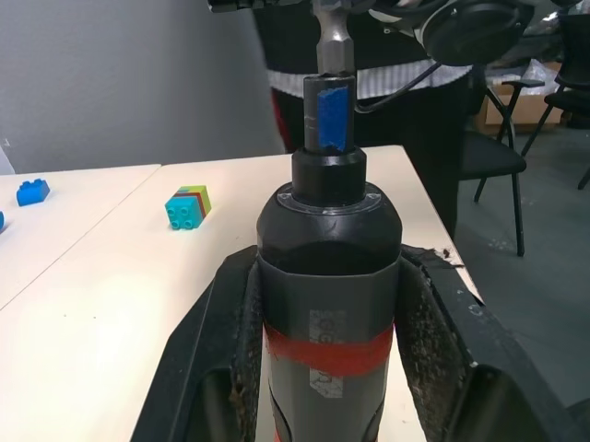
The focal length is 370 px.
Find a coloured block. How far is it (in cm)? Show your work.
Pixel: (182, 211)
Endpoints: (168, 217), (199, 208)
Size in the image = sqrt((199 - 168)^2 + (217 - 208)^2) = 32 px
True size ≈ 3.6 cm
Depth = focal length * true size / size in the image = 370 * 3.6 / 32 = 41.6 cm
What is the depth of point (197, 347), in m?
0.061
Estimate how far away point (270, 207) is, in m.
0.079
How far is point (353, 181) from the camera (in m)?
0.074
